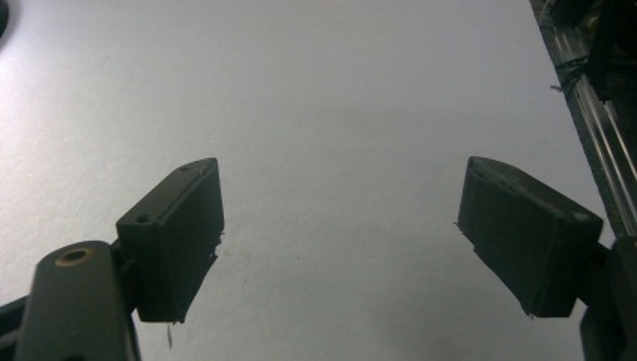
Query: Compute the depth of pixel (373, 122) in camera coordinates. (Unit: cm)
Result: About 15.6 centimetres.
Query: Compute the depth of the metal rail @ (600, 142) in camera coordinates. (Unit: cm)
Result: About 87.3 centimetres.
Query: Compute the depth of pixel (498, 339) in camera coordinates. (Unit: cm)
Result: About 10.8 centimetres.
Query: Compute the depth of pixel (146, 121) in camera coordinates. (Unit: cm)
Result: About 16.3 centimetres.
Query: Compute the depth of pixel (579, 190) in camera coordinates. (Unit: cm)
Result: About 13.3 centimetres.
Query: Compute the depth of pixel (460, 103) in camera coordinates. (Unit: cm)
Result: About 15.9 centimetres.
